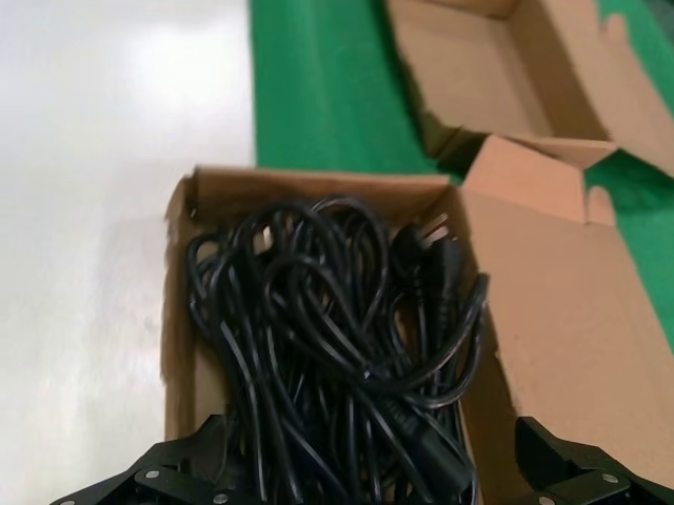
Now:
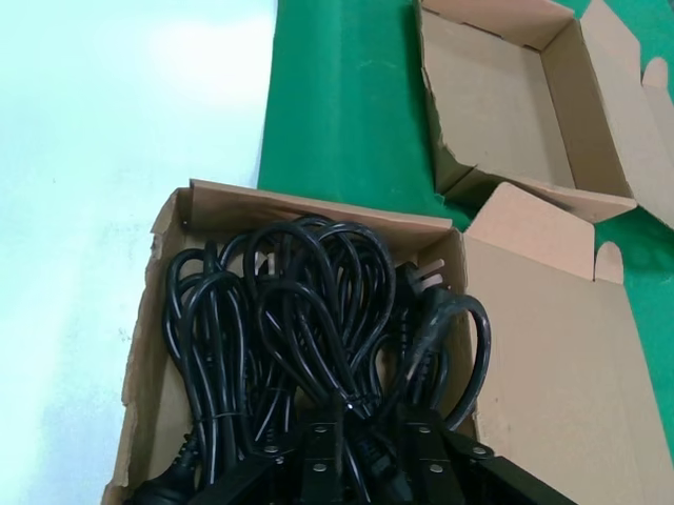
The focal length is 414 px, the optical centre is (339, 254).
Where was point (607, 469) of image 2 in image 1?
[628, 394]
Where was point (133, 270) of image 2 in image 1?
[149, 264]
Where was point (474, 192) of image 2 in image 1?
[462, 150]
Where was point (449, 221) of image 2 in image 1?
[445, 177]
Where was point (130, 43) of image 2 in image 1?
[113, 52]
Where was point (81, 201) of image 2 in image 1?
[90, 204]
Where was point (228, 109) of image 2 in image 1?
[216, 104]
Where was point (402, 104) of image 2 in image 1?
[382, 81]
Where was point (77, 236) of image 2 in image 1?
[91, 237]
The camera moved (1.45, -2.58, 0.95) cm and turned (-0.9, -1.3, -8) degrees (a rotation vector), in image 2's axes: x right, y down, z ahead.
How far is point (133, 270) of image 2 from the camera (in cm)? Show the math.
Same point in image 1: (149, 264)
Lens distortion: small
Corrected for the turn = (149, 264) rotated by (0.9, 1.3, 8) degrees = (161, 232)
Disparity in y = 232 - 270 = -38 px
Pixels from centre = 232 - 254 = -22 px
Depth = (focal length × move down - pixels from centre × move ahead) / disparity = (414 × (-2.58) - (-22) × 0.95) / (-38) = (-1068.12 - (-20.9)) / (-38) = -1047.22 / (-38) = 27.6 cm
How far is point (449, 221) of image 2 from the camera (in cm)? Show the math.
Same point in image 1: (445, 177)
Lens distortion: small
Corrected for the turn = (445, 177) rotated by (0.9, 1.3, 8) degrees = (466, 186)
Disparity in y = 186 - 221 = -35 px
Pixels from centre = 186 - 254 = -68 px
Depth = (focal length × move down - pixels from centre × move ahead) / disparity = (414 × (-2.58) - (-68) × 0.95) / (-35) = (-1068.12 - (-64.6)) / (-35) = -1003.52 / (-35) = 28.7 cm
